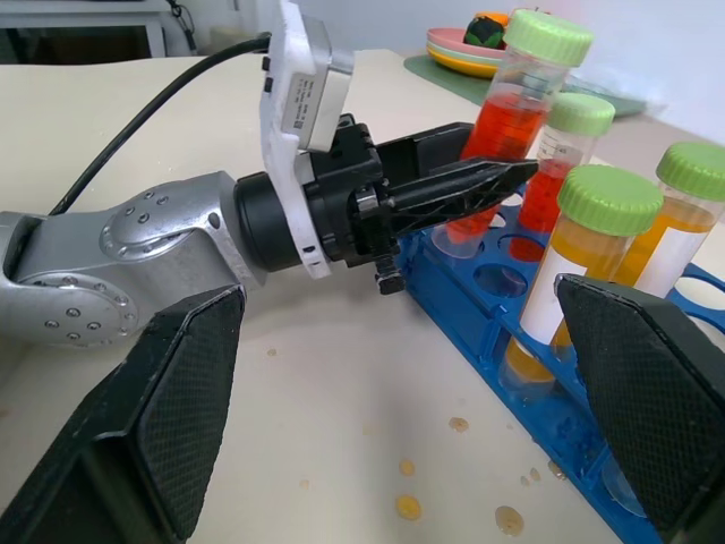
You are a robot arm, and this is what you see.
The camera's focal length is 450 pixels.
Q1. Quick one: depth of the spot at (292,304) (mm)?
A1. 273 mm

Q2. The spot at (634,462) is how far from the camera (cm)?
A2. 7.2 cm

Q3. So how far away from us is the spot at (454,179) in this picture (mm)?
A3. 193 mm

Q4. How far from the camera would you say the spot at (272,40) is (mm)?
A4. 162 mm

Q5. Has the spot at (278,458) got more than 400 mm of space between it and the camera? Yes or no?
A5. no

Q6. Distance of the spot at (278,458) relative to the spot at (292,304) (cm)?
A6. 9.9 cm

